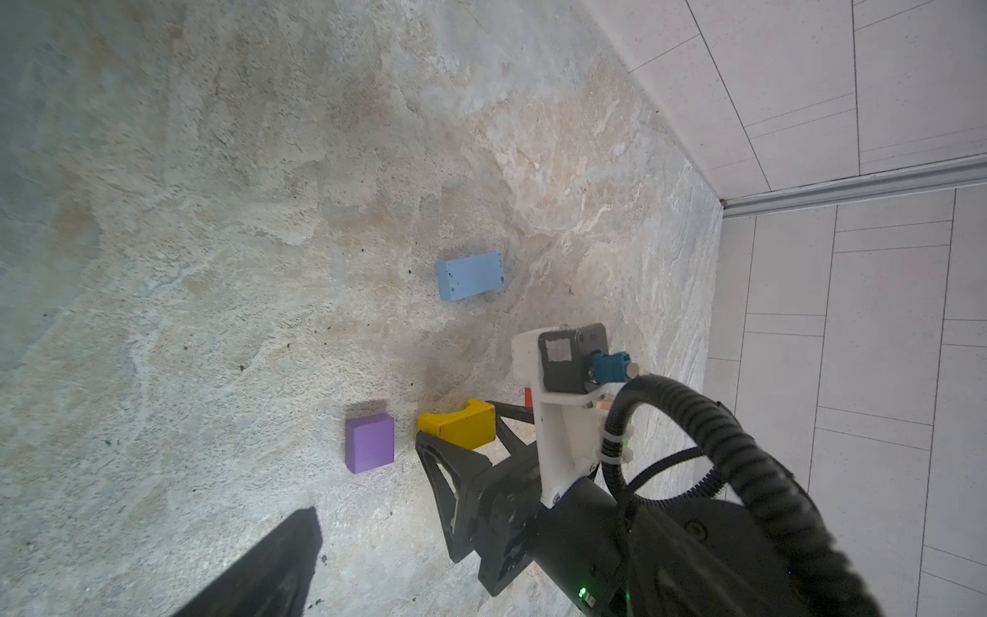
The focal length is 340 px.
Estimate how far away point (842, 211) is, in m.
0.65
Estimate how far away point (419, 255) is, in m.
0.26
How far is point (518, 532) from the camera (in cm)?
18.6
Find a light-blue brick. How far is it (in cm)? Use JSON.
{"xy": [470, 275], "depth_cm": 27.6}
